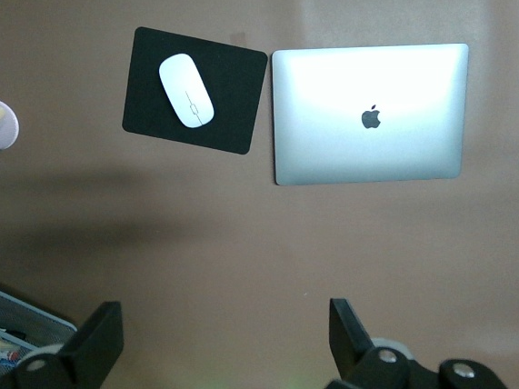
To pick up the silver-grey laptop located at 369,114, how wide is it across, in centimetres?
20.8 cm
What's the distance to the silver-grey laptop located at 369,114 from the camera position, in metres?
0.551 m
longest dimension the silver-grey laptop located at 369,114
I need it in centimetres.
30.1 cm
